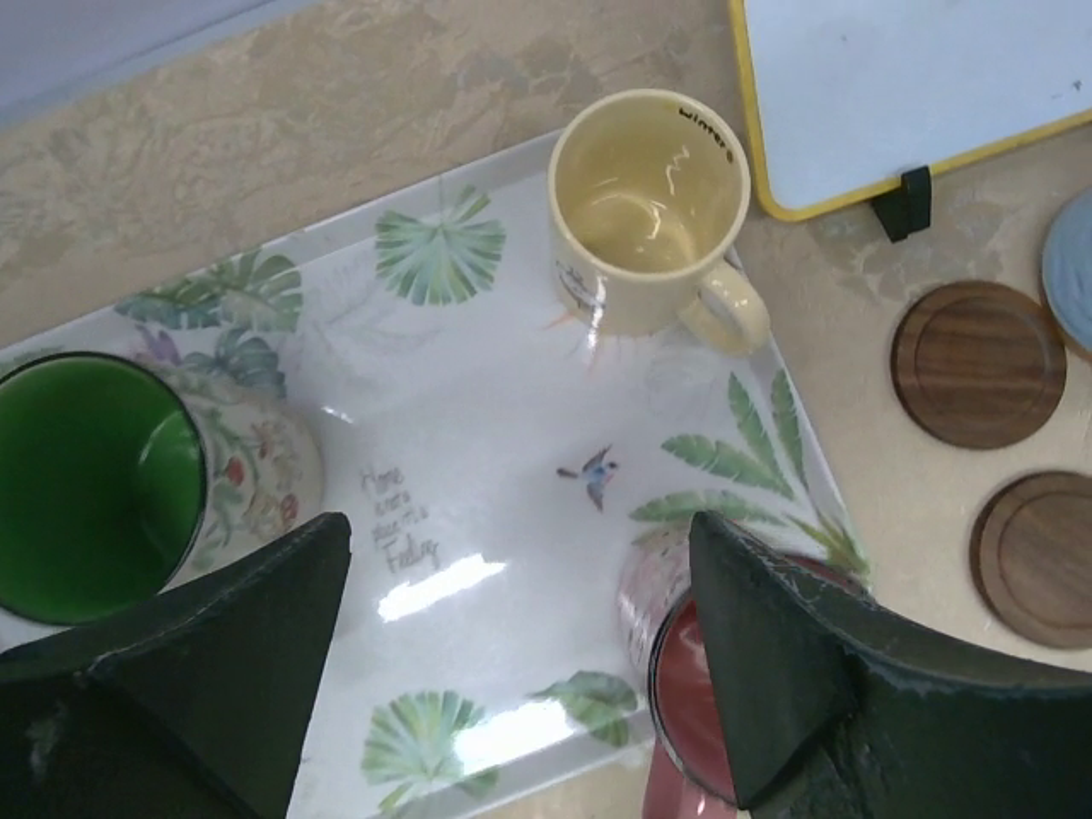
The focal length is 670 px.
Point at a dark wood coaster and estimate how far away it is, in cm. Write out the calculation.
Position in the image: (976, 350)
Endpoints: (978, 282), (978, 447)
Apparent size = 447 − 282 = 165 px
Physical size ≈ 8.7 cm
Distance = focal length × physical size / apparent size = 670 × 8.7 / 165 = 35.3 cm
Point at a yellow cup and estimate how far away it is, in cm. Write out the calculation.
Position in the image: (650, 174)
Endpoints: (634, 90), (665, 325)
Apparent size = √((665 − 634)² + (325 − 90)²) = 237 px
Physical size ≈ 10.6 cm
Distance = focal length × physical size / apparent size = 670 × 10.6 / 237 = 30.0 cm
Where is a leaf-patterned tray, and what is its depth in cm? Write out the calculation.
Position in the image: (502, 456)
Endpoints: (331, 219), (562, 776)
Apparent size = √((562 − 331)² + (776 − 219)²) = 603 px
Physical size ≈ 31.0 cm
Distance = focal length × physical size / apparent size = 670 × 31.0 / 603 = 34.4 cm
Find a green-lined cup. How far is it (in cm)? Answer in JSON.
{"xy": [145, 478], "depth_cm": 33.4}
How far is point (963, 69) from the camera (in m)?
0.314
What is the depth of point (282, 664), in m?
0.110
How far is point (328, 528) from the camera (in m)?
0.134
